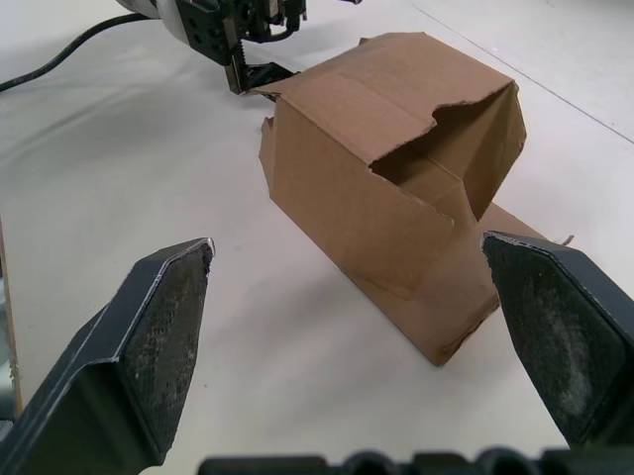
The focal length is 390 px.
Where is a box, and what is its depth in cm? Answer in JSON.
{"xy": [392, 142], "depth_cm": 16.4}
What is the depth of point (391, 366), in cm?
18.3
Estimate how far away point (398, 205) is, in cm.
15.7
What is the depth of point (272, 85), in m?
0.195
